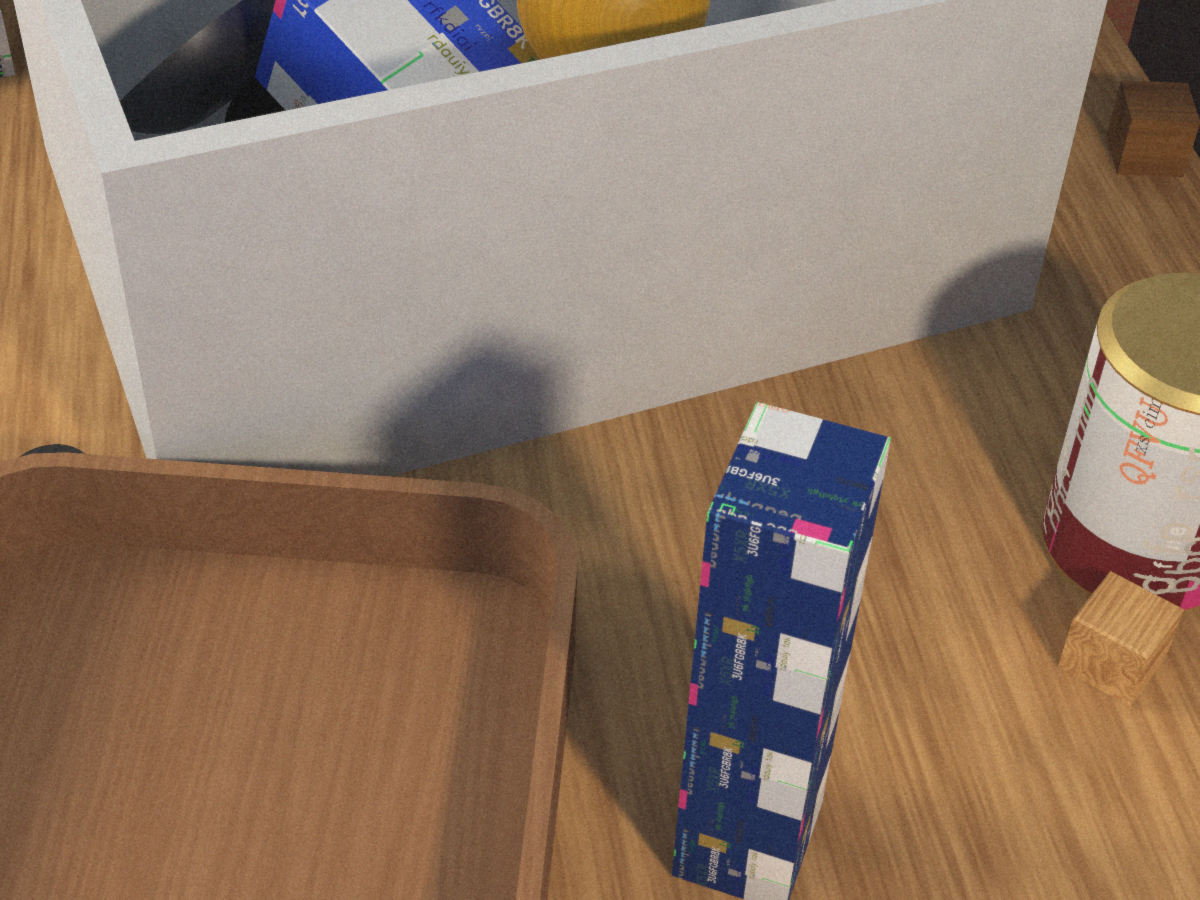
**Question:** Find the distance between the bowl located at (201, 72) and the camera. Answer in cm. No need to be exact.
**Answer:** The depth is 79 centimeters.

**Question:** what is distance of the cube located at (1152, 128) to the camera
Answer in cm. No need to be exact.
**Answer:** The cube located at (1152, 128) sits about 89 centimeters away.

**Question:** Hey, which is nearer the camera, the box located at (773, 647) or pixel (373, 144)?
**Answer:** Closer: the box located at (773, 647)

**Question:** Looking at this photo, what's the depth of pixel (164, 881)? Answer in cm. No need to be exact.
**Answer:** Approximately 62 centimeters.

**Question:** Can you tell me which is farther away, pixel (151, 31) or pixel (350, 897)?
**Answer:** My answer is pixel (151, 31).

